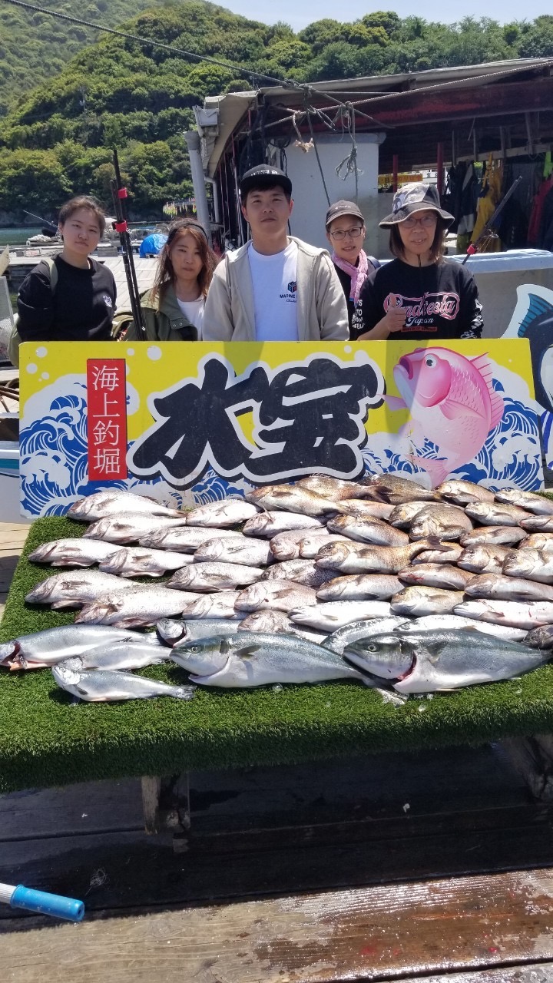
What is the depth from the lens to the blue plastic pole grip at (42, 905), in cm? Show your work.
Edges: (1, 893), (84, 912)
Actual size parallel to the image plane: about 23.1 cm
Size in pixels = sqrt((84 - 1)^2 + (912 - 893)^2) = 85 px
Focal length: about 690 px
Depth = focal length * actual size / size in pixels = 690 * 23.1 / 85 = 187.5 cm
